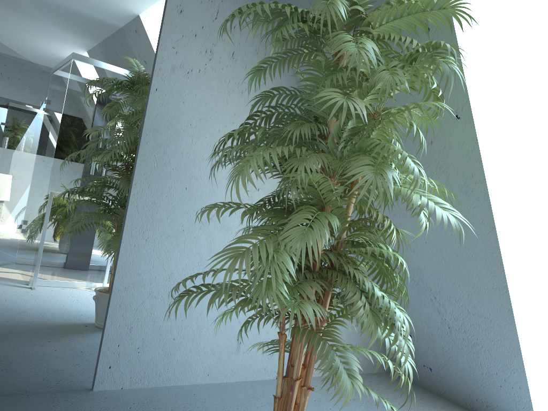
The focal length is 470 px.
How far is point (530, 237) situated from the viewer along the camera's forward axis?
243 centimetres

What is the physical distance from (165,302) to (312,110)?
1.39 m

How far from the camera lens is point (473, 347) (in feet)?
9.11

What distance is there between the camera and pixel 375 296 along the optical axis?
1.53 meters

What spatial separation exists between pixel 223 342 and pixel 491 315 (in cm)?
149

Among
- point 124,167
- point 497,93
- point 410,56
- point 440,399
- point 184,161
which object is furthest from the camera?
point 440,399

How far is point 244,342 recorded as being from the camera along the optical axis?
2.85 m

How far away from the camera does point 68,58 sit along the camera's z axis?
7.12 feet

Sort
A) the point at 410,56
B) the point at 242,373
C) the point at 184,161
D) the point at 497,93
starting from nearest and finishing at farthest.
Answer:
1. the point at 410,56
2. the point at 497,93
3. the point at 184,161
4. the point at 242,373

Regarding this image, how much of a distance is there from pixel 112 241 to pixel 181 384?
0.91 metres

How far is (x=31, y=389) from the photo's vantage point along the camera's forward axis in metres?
2.22

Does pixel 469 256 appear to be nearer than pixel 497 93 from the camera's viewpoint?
No

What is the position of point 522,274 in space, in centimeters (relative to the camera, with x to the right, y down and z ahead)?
(127, 35, 243)

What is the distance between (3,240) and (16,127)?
0.50 metres

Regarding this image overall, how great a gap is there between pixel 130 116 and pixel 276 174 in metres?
0.94

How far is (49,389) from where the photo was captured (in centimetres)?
226

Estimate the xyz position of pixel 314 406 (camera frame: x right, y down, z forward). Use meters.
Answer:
(0.23, 1.14, 2.69)

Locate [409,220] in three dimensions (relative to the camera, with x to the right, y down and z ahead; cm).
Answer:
(77, 8, 268)

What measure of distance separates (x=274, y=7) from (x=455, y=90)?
37.3 inches

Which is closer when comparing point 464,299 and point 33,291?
point 33,291

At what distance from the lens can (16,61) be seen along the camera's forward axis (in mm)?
2055

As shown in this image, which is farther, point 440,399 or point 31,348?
point 440,399

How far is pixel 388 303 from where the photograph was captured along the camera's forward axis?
4.94 ft
